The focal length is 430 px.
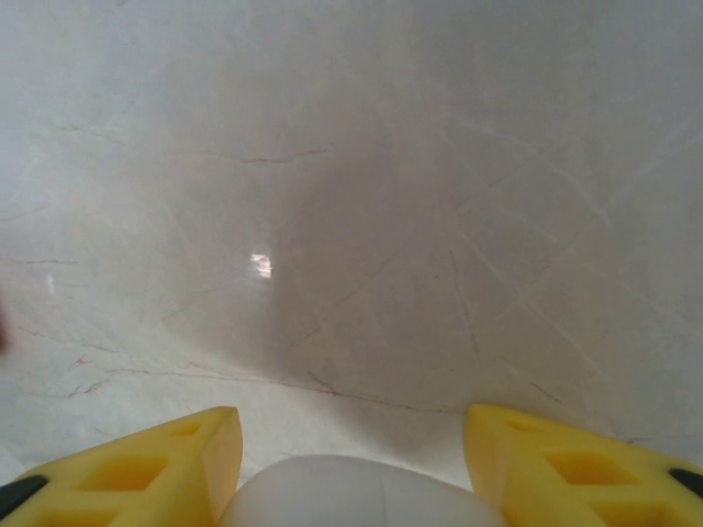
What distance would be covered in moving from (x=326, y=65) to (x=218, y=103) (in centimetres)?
2.1

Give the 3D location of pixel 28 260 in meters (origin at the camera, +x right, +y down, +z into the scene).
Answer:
(-0.081, -0.001, 0.108)

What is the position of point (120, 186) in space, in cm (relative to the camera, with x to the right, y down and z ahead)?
(-4.7, -1.6, 8.9)

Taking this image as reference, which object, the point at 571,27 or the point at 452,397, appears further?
the point at 452,397

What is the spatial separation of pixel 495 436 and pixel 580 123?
53mm

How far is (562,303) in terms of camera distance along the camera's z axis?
7.4 centimetres

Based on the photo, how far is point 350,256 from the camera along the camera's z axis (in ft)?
0.267

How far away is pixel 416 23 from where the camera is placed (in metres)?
0.061

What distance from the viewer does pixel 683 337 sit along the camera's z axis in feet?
0.232

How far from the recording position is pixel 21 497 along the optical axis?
0.059 meters

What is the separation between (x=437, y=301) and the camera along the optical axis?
8.1cm

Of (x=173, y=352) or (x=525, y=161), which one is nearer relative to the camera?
(x=525, y=161)

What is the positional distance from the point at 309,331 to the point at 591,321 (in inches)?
2.12

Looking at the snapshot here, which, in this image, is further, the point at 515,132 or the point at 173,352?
the point at 173,352

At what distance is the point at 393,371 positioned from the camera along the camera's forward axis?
9.1cm

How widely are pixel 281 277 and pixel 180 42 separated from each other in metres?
0.046

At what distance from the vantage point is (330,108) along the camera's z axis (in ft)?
0.230
